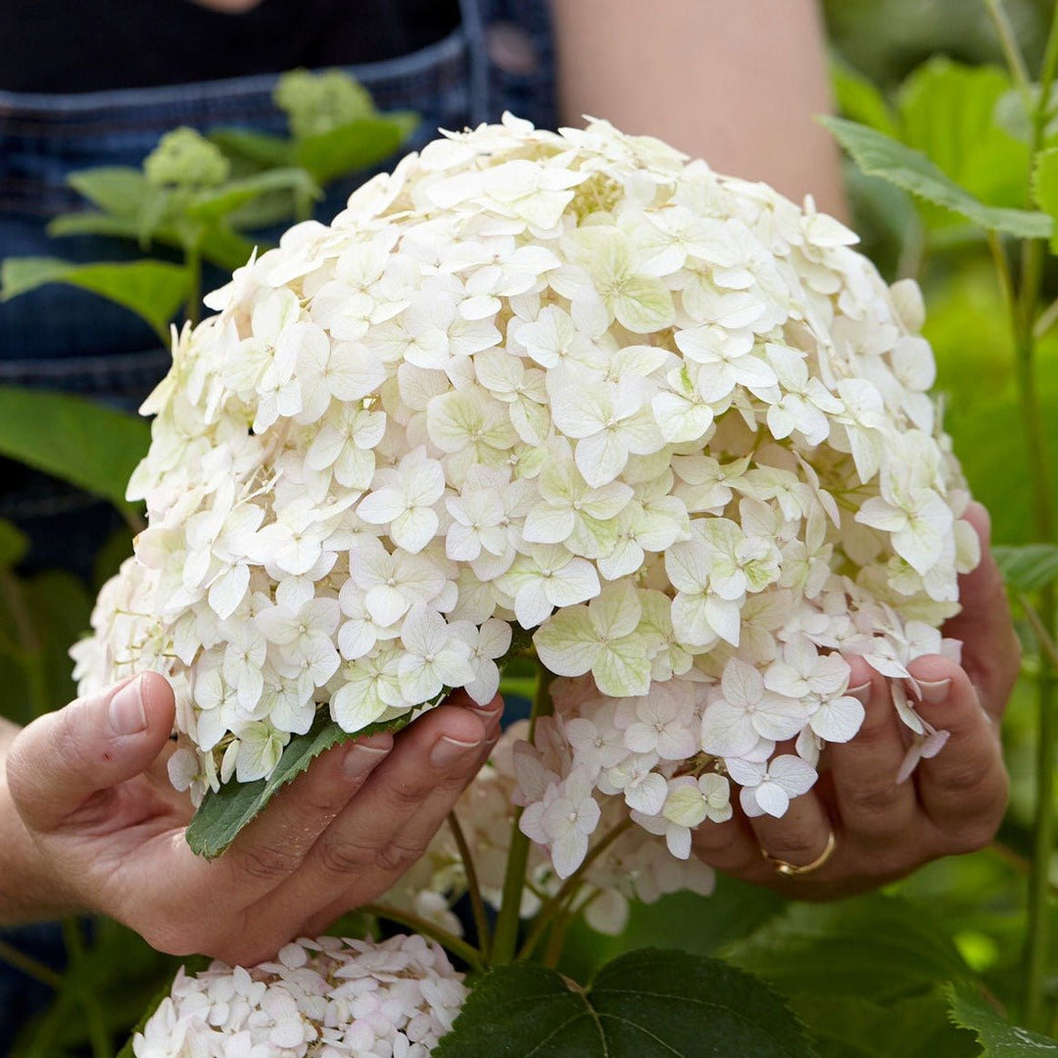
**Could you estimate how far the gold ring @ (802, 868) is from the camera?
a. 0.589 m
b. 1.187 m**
a

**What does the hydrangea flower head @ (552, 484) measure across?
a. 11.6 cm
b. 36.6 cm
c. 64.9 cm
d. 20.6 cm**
d

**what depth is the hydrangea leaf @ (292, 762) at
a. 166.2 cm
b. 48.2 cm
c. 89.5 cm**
b

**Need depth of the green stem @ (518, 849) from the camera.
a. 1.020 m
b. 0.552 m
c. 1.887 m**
b

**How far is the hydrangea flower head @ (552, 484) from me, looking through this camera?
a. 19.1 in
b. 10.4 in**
a

